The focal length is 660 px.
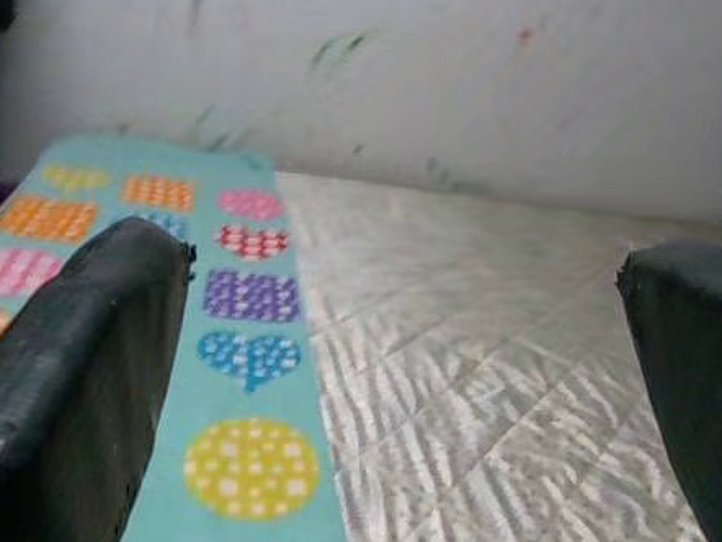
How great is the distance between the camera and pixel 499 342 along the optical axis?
3.147 feet

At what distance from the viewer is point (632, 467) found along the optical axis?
761mm

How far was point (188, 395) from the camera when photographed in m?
0.72

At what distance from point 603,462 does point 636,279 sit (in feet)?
2.39

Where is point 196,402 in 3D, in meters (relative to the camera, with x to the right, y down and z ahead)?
(-0.172, 0.137, 0.710)

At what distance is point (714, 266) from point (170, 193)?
1.17 m

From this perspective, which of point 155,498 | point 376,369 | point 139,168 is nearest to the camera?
point 155,498

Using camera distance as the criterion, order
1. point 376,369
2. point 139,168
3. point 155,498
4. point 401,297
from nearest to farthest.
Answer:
point 155,498, point 376,369, point 401,297, point 139,168

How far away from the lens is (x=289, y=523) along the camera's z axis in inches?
23.40

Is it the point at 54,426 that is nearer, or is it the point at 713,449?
the point at 54,426

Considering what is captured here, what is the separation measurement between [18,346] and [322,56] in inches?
56.12

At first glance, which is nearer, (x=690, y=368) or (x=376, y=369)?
(x=690, y=368)

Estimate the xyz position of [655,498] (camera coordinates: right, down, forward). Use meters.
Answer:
(0.311, 0.239, 0.723)

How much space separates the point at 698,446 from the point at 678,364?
1.0cm

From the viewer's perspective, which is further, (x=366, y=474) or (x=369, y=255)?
(x=369, y=255)

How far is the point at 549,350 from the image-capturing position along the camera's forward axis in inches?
38.14

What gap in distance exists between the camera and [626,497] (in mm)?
716

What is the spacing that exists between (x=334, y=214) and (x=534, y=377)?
0.54m

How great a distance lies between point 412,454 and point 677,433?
0.64 meters

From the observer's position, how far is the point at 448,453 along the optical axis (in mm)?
720

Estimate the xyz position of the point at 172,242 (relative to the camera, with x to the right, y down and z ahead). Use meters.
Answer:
(-0.027, -0.004, 0.097)

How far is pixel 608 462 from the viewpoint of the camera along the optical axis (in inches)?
29.98

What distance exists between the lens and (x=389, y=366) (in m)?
0.84
